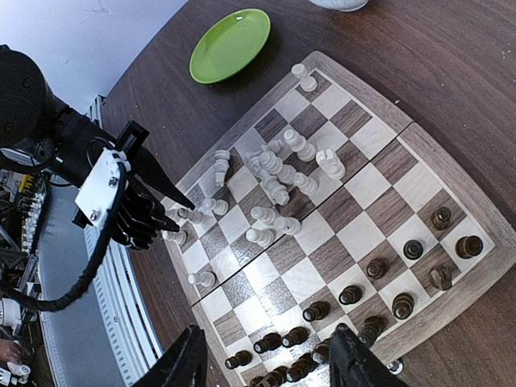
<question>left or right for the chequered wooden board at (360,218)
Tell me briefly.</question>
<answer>It's right for the chequered wooden board at (360,218).</answer>
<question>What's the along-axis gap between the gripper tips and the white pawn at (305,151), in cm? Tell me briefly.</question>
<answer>16.9 centimetres along the approach axis.</answer>
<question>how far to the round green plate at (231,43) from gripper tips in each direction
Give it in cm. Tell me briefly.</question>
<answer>It needs 5.0 centimetres to the left, 14.4 centimetres up and 38.2 centimetres forward.</answer>
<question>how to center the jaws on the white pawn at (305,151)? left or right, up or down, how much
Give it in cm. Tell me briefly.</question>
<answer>About 3.6 centimetres to the right and 2.4 centimetres up.</answer>
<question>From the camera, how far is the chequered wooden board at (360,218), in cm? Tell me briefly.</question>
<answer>Somewhere near 21.1 centimetres.</answer>
